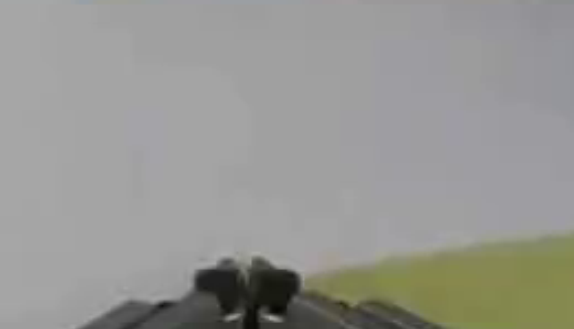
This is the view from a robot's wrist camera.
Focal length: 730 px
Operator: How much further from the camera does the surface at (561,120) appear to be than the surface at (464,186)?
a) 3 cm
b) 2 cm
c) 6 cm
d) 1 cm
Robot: c) 6 cm
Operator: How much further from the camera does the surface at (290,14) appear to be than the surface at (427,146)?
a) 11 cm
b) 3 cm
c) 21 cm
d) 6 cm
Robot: a) 11 cm
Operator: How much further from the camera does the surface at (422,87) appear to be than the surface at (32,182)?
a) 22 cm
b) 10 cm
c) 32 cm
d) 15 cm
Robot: b) 10 cm
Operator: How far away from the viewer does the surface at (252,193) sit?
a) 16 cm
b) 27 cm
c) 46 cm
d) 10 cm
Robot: b) 27 cm
